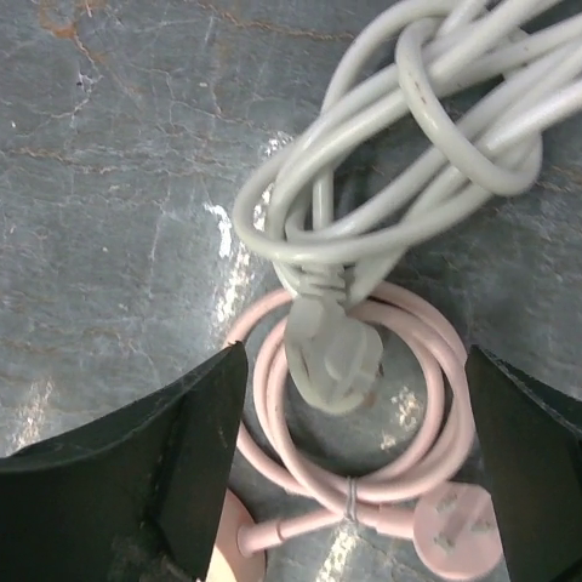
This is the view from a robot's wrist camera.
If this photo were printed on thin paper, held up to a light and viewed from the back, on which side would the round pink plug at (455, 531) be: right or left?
left
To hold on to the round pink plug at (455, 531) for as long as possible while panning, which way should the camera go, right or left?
right
